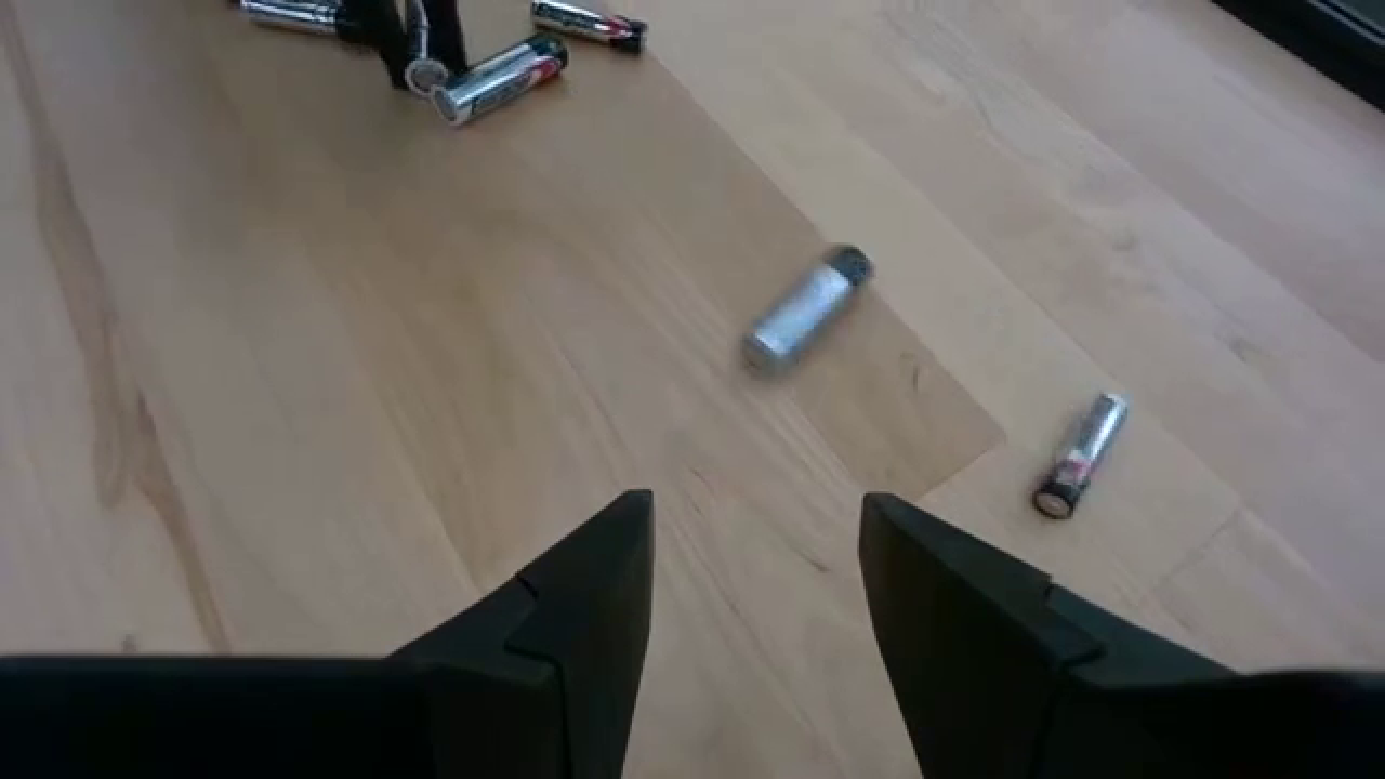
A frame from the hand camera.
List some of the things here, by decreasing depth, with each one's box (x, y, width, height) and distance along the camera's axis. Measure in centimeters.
1. silver battery: [742, 247, 132, 127]; 20.6 cm
2. silver battery: [1032, 394, 98, 125]; 18.6 cm

